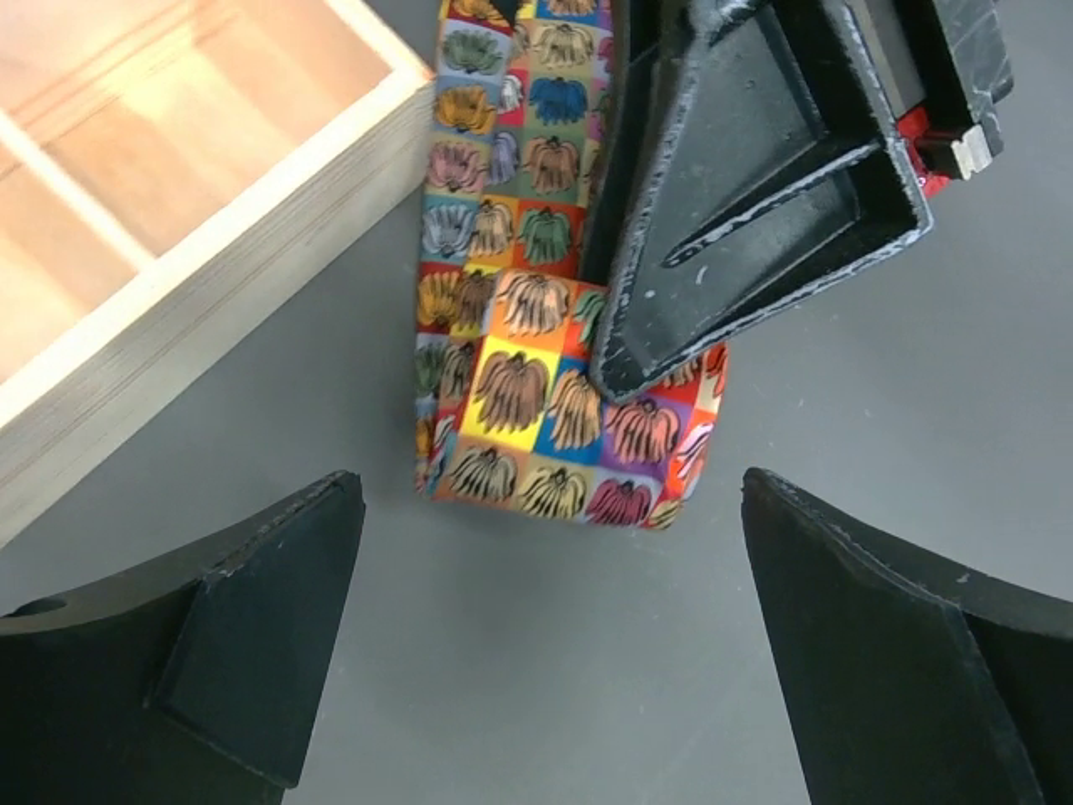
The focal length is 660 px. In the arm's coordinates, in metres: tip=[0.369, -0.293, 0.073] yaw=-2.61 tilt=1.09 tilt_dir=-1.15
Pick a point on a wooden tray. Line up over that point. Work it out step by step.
Wooden tray: at (198, 150)
Spot straight below the gripper: (540, 491)
Offset right in the picture ≈ -0.098 m
Offset up in the picture ≈ 0.102 m
Picture right, in the arm's axes = (cos(yaw), sin(yaw)) = (cos(-2.61), sin(-2.61)) = (-0.862, -0.507)
Picture up, in the arm's axes = (-sin(yaw), cos(yaw)) = (0.507, -0.862)
Move = offset right · picture right + offset up · picture up = -0.098 · (-0.862, -0.507) + 0.102 · (0.507, -0.862) = (0.136, -0.038) m
Target = tip + move = (0.369, -0.293) + (0.136, -0.038) = (0.505, -0.331) m
Distance to move = √(0.136² + (-0.038)²) = 0.141 m
Already lined up (within 0.02 m)? 0.141 ≥ 0.02, so no
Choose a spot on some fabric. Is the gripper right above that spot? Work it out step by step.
Fabric: at (515, 431)
Spot straight below the gripper: (540, 491)
Offset right in the picture ≈ -0.007 m
Offset up in the picture ≈ 0.013 m
Picture right, in the arm's axes = (cos(yaw), sin(yaw)) = (cos(-2.61), sin(-2.61)) = (-0.862, -0.507)
Picture up, in the arm's axes = (-sin(yaw), cos(yaw)) = (0.507, -0.862)
Move = offset right · picture right + offset up · picture up = -0.007 · (-0.862, -0.507) + 0.013 · (0.507, -0.862) = (0.013, -0.008) m
Target = tip + move = (0.369, -0.293) + (0.013, -0.008) = (0.382, -0.301) m
Distance to move = √(0.013² + (-0.008)²) = 0.015 m
Lined up (within 0.02 m)? 0.015 < 0.02, so yes
